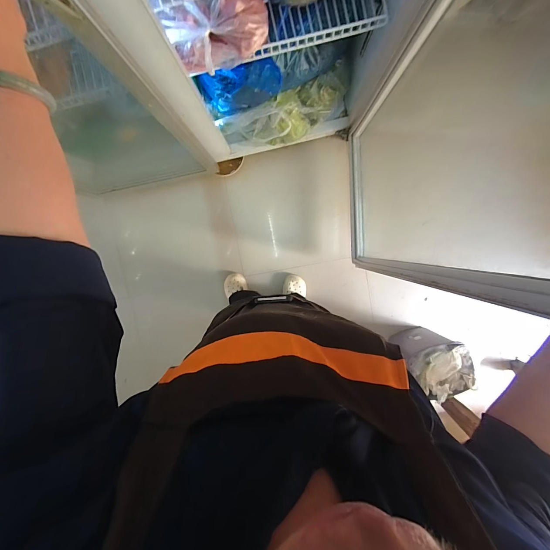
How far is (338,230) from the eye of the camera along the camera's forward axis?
1.335 meters

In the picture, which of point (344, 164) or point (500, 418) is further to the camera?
point (344, 164)

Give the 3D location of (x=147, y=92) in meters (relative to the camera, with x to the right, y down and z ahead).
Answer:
(-0.271, -0.387, 0.582)

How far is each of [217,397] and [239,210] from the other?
1244 mm

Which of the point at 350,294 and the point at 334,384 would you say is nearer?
the point at 334,384

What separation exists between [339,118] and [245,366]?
1.188 meters

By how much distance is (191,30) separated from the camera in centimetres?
59.8

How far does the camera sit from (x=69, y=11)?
1.222 ft

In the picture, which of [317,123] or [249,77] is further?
[317,123]

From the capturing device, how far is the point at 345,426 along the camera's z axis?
197mm

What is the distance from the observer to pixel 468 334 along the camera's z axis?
1.430 metres

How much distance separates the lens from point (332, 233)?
4.397 ft

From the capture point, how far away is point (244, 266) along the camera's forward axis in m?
1.430

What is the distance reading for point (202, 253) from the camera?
4.755ft

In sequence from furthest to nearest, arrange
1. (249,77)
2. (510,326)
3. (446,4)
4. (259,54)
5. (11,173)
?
(510,326), (249,77), (259,54), (446,4), (11,173)

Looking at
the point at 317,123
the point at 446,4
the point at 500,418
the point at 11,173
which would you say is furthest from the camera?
the point at 317,123

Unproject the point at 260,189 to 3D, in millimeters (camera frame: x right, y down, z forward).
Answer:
(-70, -421, 1357)

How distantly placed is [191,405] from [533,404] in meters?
0.431

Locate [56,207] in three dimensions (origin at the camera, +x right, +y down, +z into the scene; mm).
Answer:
(-193, -60, 242)

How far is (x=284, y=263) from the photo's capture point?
139.6cm

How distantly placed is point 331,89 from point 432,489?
116.0 centimetres

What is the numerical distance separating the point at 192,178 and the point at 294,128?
1.789 ft

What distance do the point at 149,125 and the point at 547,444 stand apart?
1.231 m
